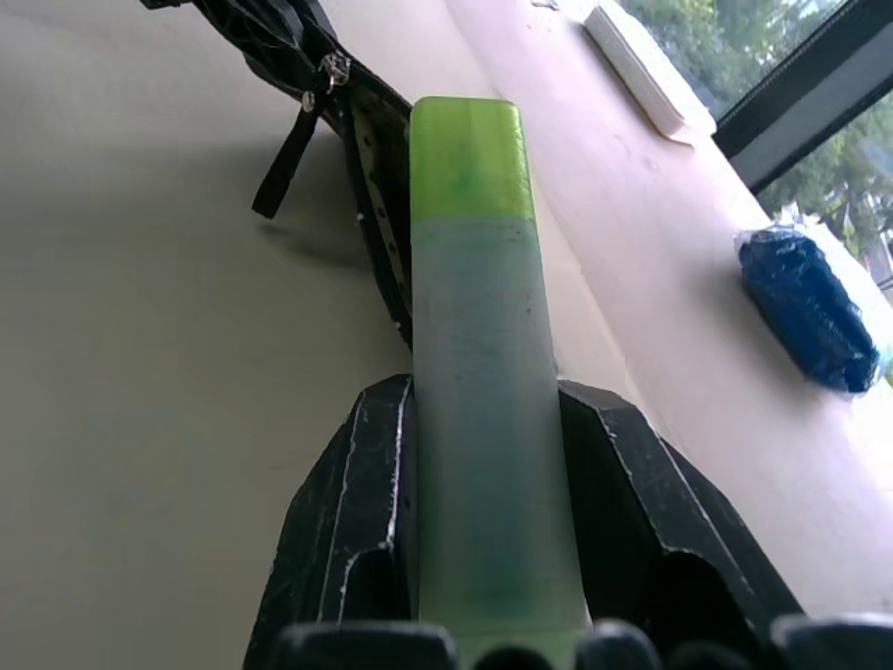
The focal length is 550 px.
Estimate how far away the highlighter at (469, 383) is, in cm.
9.0
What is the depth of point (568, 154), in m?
0.43
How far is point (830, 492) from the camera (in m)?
0.35
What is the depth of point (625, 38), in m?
0.56
